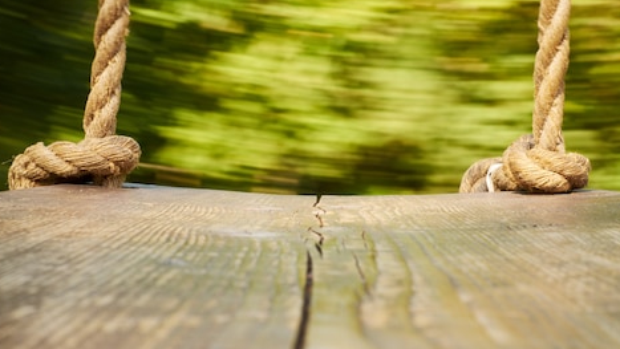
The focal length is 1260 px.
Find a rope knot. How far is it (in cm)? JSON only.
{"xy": [76, 162], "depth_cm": 81.1}
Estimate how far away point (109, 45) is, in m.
0.853
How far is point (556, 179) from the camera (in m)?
0.822
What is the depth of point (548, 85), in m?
0.858
